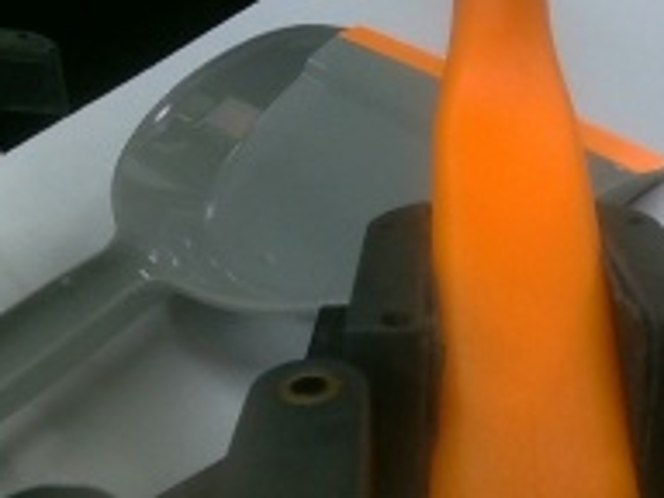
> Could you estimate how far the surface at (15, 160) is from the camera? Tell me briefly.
The depth of the surface at (15, 160) is 38 centimeters.
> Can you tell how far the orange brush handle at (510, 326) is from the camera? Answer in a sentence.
The distance from the camera to the orange brush handle at (510, 326) is 7 centimeters.
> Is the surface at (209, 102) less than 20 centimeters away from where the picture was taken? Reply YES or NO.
NO
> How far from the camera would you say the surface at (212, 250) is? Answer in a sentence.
The surface at (212, 250) has a depth from the camera of 28 centimeters.
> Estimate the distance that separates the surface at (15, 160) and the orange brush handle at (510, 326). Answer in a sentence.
The orange brush handle at (510, 326) lies at a distance from the surface at (15, 160) of about 35 centimeters.
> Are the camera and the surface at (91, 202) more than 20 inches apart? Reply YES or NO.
NO
